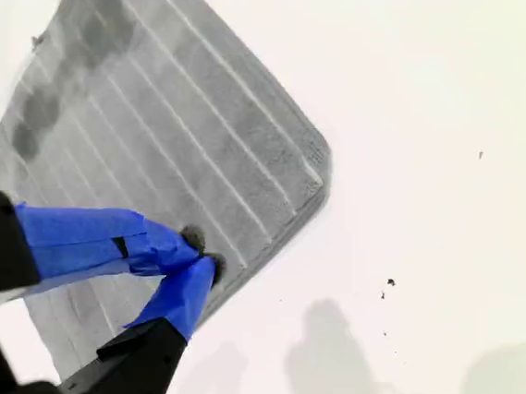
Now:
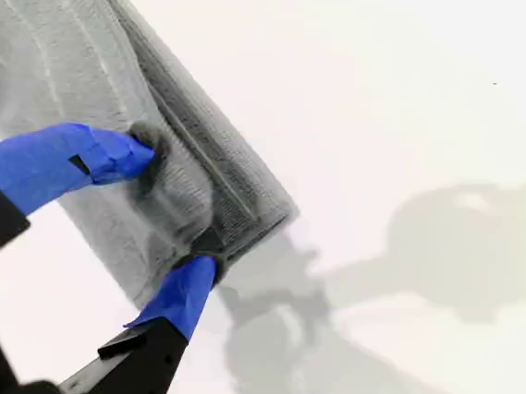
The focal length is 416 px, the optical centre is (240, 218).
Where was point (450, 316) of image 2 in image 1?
out of view
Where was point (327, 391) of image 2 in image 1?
out of view
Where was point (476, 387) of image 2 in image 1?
out of view
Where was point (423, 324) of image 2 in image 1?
out of view
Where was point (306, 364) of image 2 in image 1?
out of view
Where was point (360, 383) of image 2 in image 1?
out of view
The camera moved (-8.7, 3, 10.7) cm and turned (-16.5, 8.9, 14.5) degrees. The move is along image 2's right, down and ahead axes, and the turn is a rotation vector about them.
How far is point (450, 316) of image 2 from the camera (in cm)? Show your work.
In image 1: out of view, so can't triangulate
Depth by eye: about 18.4 cm
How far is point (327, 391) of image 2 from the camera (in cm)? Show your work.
In image 1: out of view, so can't triangulate
Depth by eye: about 21.1 cm
